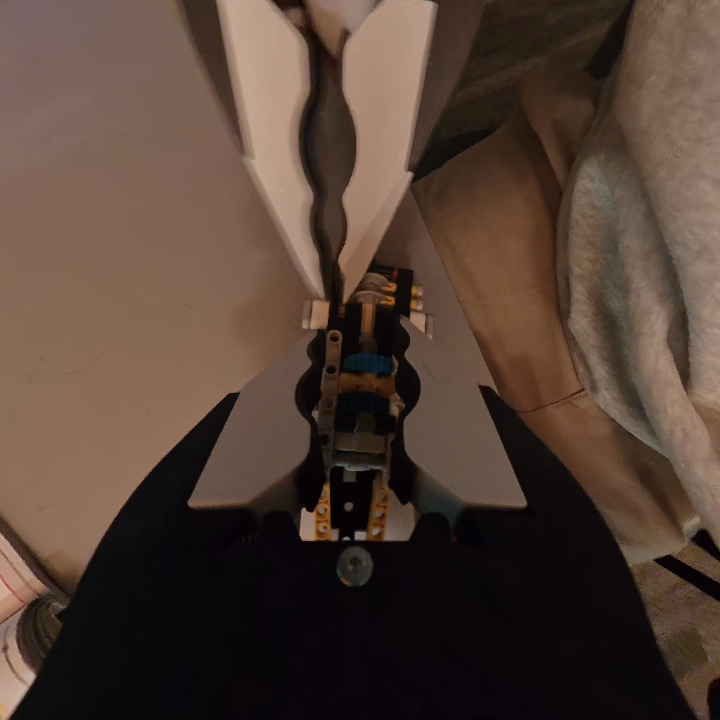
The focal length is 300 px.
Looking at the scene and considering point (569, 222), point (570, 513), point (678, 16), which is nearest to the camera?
point (570, 513)

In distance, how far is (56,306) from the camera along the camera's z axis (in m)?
0.17

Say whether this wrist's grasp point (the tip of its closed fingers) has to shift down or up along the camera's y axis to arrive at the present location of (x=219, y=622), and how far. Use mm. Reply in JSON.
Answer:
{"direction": "down", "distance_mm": 53}

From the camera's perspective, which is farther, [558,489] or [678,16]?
[678,16]

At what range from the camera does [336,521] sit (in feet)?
0.46

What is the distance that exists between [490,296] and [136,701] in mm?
252

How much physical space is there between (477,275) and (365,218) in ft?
0.48

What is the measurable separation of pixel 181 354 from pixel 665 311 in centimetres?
24.8

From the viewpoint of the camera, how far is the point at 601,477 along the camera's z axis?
0.23 m

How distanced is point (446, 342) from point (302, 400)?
12.2 cm

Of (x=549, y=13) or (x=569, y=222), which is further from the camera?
(x=549, y=13)

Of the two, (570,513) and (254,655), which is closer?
(254,655)

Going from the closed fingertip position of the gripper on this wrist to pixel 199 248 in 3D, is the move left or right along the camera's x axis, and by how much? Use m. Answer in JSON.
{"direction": "left", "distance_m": 0.092}

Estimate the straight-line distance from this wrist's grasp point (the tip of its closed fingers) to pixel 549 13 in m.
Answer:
1.44

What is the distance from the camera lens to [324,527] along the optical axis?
0.14 meters

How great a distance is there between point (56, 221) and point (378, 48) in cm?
18.9

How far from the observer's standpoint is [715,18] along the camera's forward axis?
0.09 meters

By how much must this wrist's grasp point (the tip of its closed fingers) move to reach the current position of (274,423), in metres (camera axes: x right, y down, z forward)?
(-0.023, 0.032, -0.070)

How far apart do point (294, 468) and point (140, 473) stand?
15.5cm

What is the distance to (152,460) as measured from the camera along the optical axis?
0.17 metres

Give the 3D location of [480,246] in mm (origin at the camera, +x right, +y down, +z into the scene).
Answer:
(94, -88, 235)

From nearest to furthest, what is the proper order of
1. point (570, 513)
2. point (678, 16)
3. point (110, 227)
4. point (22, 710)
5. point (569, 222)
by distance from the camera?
point (22, 710)
point (570, 513)
point (678, 16)
point (110, 227)
point (569, 222)

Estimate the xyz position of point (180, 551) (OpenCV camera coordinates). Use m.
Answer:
(-0.033, 0.035, 0.055)

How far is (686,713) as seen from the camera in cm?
4.0

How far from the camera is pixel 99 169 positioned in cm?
16.7

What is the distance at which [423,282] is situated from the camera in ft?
0.61

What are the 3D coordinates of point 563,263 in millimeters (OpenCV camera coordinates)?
(144, -68, 214)
